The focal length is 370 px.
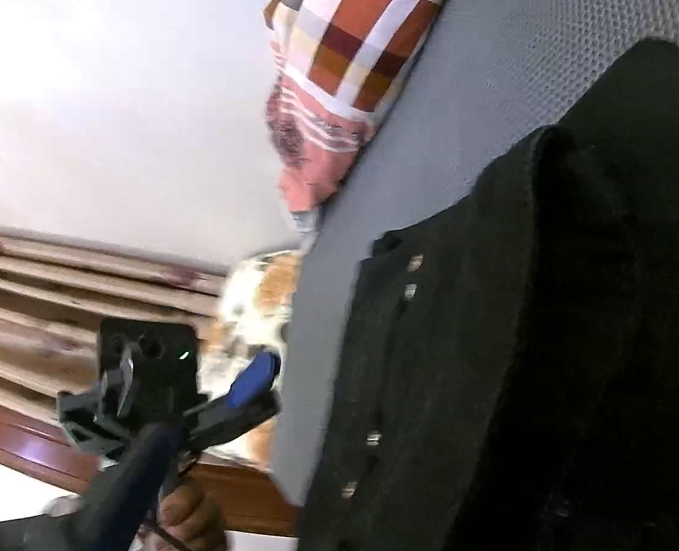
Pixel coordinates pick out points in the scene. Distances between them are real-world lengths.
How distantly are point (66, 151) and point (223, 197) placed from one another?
1.615 ft

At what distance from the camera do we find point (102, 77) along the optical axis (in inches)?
23.62

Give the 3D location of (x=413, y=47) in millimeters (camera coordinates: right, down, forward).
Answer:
(87, -259, 359)

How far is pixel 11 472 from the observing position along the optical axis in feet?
2.947

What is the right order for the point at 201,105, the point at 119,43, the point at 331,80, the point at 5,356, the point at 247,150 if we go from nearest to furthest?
1. the point at 331,80
2. the point at 119,43
3. the point at 201,105
4. the point at 247,150
5. the point at 5,356

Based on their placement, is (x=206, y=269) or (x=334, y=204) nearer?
(x=334, y=204)

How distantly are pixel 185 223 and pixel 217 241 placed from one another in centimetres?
12.5

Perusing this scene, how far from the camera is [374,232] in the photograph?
1.296 ft

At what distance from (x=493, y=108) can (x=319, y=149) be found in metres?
0.348

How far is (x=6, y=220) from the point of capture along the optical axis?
1.110m

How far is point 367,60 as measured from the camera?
0.375m

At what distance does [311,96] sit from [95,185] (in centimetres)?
84.3

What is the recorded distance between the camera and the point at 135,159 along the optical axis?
84.3 centimetres

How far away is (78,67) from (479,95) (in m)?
0.800

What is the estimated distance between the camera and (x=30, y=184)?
35.75 inches

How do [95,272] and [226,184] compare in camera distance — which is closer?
[226,184]

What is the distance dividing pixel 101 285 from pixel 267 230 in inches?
27.14

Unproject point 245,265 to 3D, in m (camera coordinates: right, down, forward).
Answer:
(-0.301, -0.034, 1.178)

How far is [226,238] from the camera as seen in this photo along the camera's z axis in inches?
45.41

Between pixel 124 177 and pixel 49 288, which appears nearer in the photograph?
pixel 124 177

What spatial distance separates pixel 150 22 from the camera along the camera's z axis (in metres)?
0.500

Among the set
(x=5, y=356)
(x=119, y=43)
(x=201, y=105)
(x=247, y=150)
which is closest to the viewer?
(x=119, y=43)

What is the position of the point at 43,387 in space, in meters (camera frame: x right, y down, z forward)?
(-1.093, 0.381, 1.015)
